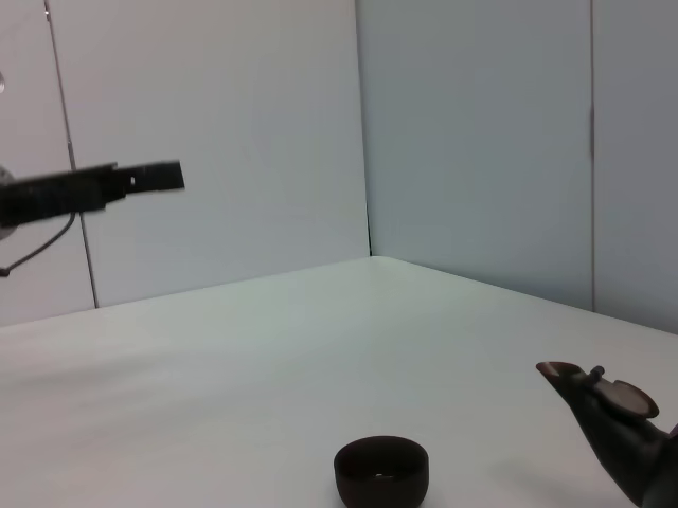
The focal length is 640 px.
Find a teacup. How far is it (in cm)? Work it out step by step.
Pixel: (382, 472)
Edge pixels: (335, 472), (428, 472)
Size in the image = 428 − 335 = 93 px
Actual size ≈ 5.0 cm
Depth = focal length × actual size / size in the image = 640 × 5.0 / 93 = 34.4 cm
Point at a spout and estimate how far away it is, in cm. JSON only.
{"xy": [596, 393], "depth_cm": 27.2}
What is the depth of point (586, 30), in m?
0.62
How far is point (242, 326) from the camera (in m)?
0.68
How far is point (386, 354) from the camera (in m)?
0.58
